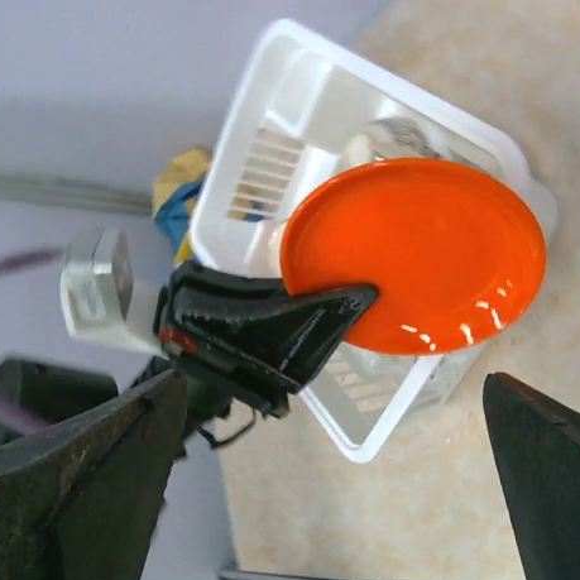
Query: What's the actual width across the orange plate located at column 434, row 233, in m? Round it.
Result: The span of the orange plate located at column 434, row 233 from edge to edge is 0.14 m.
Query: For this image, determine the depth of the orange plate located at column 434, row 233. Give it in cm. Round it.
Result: The orange plate located at column 434, row 233 is at a depth of 28 cm.
